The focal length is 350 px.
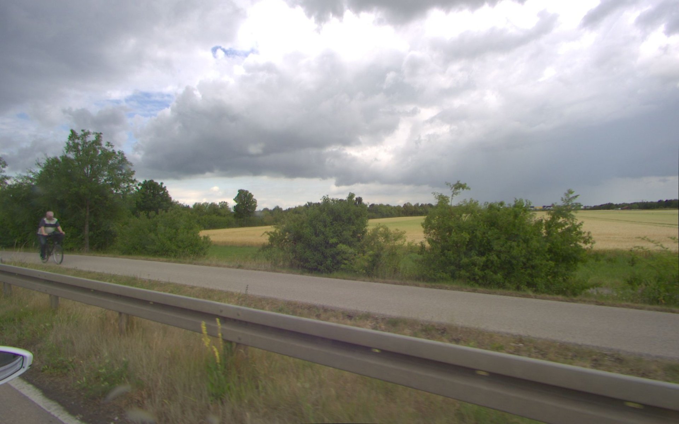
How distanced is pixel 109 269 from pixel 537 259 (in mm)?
12094

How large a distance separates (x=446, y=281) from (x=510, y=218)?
7.07 feet

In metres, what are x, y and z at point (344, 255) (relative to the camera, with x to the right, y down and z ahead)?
(0.14, 1.07, 10.46)

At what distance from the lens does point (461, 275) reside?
840 centimetres

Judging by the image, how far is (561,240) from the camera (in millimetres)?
7627

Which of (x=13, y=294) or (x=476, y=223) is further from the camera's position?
(x=476, y=223)

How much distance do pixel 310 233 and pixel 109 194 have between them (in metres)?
12.6

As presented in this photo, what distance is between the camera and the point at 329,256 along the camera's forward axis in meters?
10.4

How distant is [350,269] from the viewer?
10.2 metres

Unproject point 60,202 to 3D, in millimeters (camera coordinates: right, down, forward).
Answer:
(-15808, -852, 19620)

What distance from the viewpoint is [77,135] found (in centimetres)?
1679

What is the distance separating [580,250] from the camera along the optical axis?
25.2 ft

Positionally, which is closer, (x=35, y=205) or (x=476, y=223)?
(x=476, y=223)

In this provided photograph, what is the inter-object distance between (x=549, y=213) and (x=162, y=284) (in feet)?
30.8

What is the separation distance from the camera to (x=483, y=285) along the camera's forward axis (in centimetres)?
823

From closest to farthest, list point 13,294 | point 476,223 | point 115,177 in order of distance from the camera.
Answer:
point 13,294 < point 476,223 < point 115,177

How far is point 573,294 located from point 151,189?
2605 inches

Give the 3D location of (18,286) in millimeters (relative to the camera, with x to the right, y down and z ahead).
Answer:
(-6173, 1256, 6674)

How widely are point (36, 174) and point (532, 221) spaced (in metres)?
24.4

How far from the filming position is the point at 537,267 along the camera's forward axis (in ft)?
26.7

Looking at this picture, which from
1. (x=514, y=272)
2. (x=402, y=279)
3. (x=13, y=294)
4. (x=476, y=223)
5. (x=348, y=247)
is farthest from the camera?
(x=348, y=247)

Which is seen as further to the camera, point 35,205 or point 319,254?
point 35,205

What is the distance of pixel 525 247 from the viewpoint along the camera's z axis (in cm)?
776
